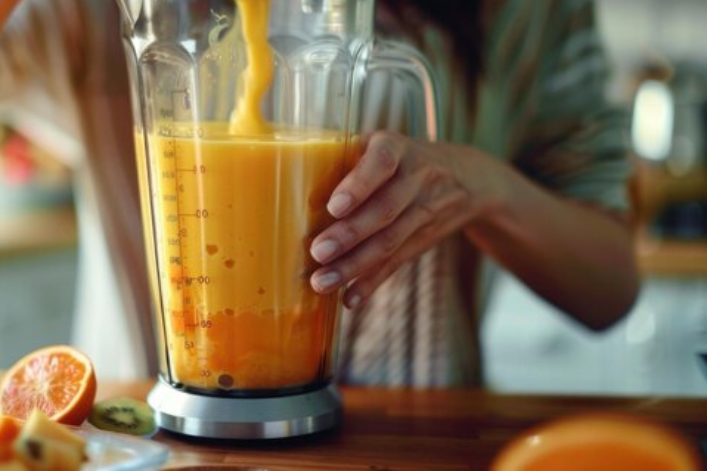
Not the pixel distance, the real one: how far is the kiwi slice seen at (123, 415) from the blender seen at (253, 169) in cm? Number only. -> 18.0
